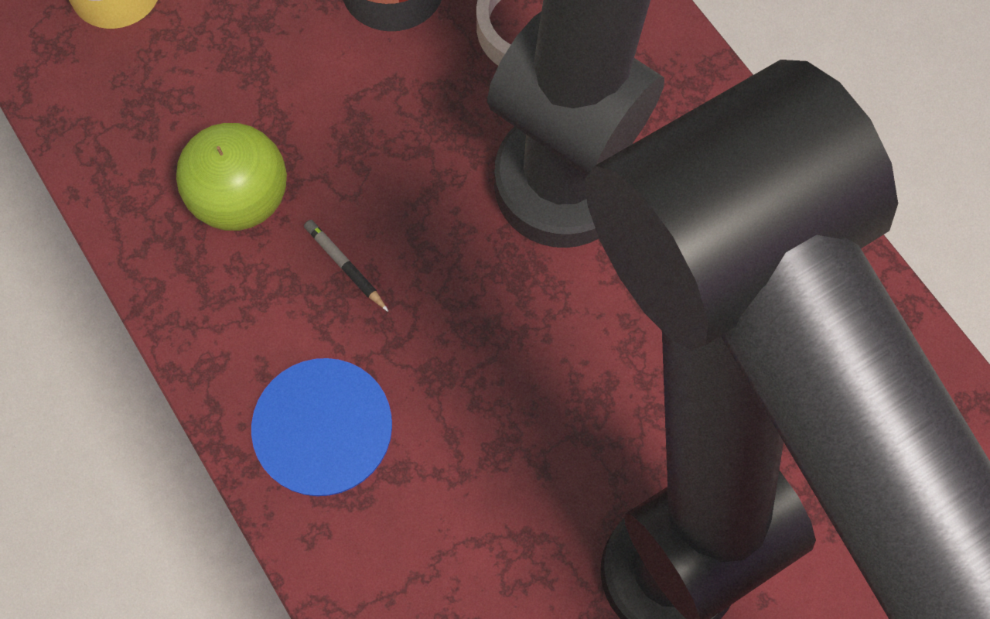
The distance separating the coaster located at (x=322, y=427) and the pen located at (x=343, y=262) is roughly 13 cm.
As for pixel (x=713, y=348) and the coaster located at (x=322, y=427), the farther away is the coaster located at (x=322, y=427).
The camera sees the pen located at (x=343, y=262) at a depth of 89 cm.
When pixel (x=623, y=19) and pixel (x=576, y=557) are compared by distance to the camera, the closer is pixel (x=623, y=19).
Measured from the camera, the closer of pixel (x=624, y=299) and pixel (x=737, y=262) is pixel (x=737, y=262).
